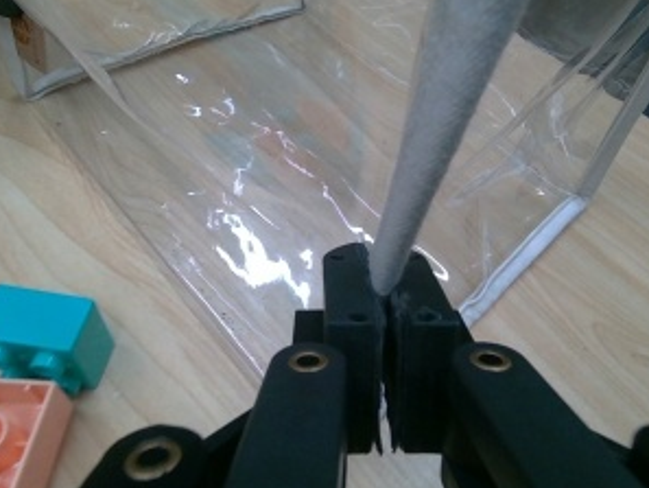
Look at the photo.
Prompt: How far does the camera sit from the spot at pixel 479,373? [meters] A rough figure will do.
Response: Roughly 0.07 m.

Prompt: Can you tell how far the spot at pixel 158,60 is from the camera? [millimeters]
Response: Roughly 292 mm.

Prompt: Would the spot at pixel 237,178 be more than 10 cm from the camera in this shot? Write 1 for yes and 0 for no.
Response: 1

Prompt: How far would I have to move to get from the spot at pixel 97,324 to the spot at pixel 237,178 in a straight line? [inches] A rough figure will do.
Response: Roughly 4 in.

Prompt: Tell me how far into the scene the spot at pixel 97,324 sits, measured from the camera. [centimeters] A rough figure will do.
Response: Roughly 16 cm.

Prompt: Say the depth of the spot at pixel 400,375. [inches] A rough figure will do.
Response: Roughly 3 in.

